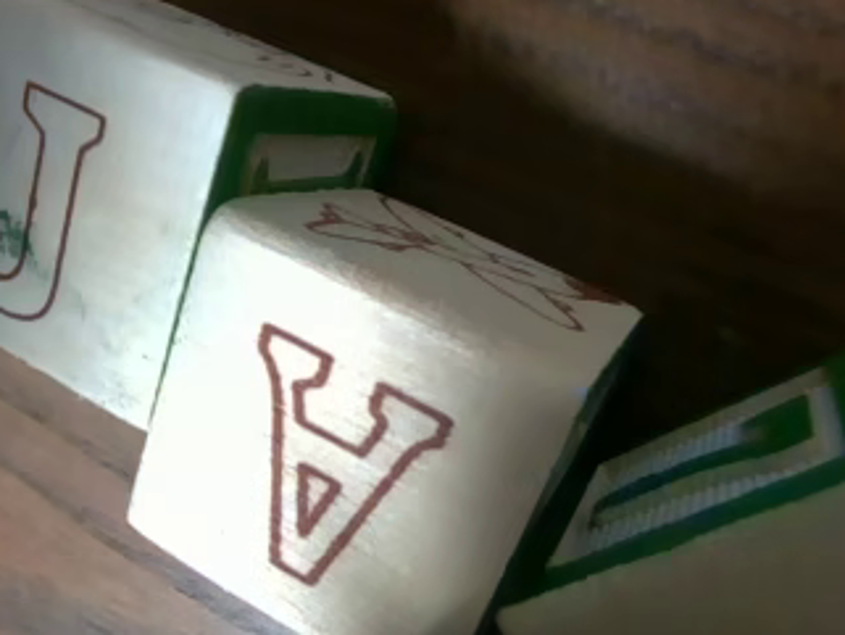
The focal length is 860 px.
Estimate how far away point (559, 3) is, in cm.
7.8
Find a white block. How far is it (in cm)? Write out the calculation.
Pixel: (393, 354)
Endpoints: (180, 325), (532, 510)
Span in the image = sqrt((532 - 180)^2 + (510 - 325)^2) = 398 px
Actual span: about 2.9 cm
Depth = focal length * actual span / span in the image = 860 * 2.9 / 398 = 6.3 cm
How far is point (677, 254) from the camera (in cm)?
7.9
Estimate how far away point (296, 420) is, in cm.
6.1
